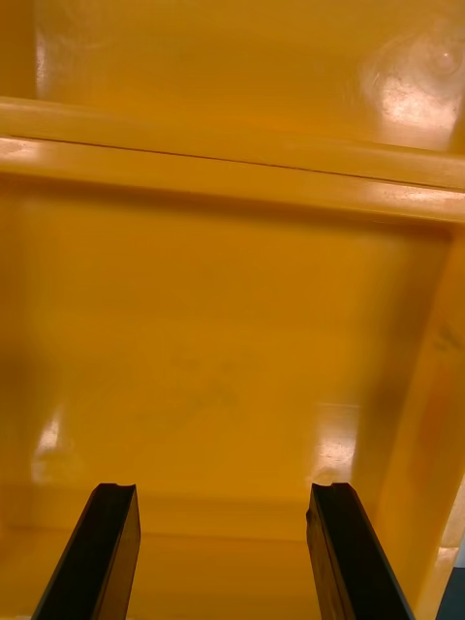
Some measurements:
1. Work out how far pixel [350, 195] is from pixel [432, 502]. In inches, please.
8 inches.
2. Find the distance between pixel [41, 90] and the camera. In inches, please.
9 inches.
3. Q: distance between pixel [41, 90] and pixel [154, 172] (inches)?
4 inches.
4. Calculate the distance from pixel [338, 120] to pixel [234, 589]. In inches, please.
13 inches.
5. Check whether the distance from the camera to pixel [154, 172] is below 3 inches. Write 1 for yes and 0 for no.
0
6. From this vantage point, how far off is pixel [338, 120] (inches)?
9 inches.
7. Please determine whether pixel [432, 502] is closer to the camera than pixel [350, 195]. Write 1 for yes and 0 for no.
0
